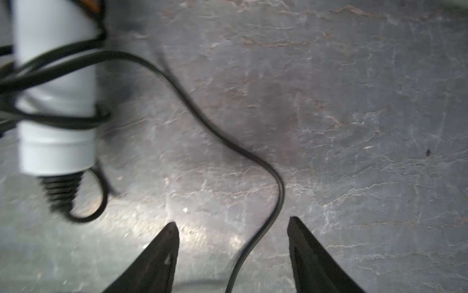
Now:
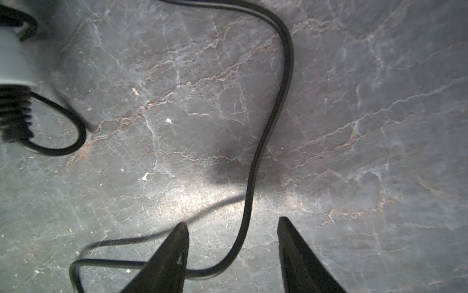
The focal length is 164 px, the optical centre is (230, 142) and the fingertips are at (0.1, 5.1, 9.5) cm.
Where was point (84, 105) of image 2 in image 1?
[116, 173]
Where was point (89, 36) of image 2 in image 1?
[146, 130]
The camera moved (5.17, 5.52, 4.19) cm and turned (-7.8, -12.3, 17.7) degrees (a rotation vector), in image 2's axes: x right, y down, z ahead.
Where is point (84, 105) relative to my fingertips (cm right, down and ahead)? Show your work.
Same point in image 1: (116, 173)
Lens distortion: small
With the camera's turn undone = (116, 173) rotated by (7.8, 12.3, -17.7) degrees = (173, 172)
Shift in x = 173 - 84 = 89 px
Pixels from centre = 173 - 230 = -57 px
Depth = (focal length * move right - pixels from centre * move ahead) / shift = (164 * 5.17 - (-57) * 4.19) / 89 = (847.88 - (-238.83)) / 89 = 1086.71 / 89 = 12.2 cm
Right of the camera ~ -10.9 cm
Down from the camera ~ -2.5 cm
From the fingertips = (right, down, depth) - fingertips = (-10.9, -2.5, 12.2) - (0.1, 5.1, 9.5) = (-11.0, -7.6, 2.7) cm
Would the fingertips close on that exact spot? no
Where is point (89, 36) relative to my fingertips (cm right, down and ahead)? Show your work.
Same point in image 1: (146, 130)
Lens distortion: small
With the camera's turn undone = (146, 130) rotated by (7.8, 12.3, -17.7) degrees = (183, 129)
Shift in x = 183 - 89 = 94 px
Pixels from centre = 183 - 230 = -47 px
Depth = (focal length * move right - pixels from centre * move ahead) / shift = (164 * 5.17 - (-47) * 4.19) / 94 = (847.88 - (-196.93)) / 94 = 1044.81 / 94 = 11.1 cm
Right of the camera ~ -9.6 cm
Down from the camera ~ -6.7 cm
From the fingertips = (right, down, depth) - fingertips = (-9.6, -6.7, 11.1) - (0.1, 5.1, 9.5) = (-9.7, -11.8, 1.6) cm
Would the fingertips close on that exact spot? no
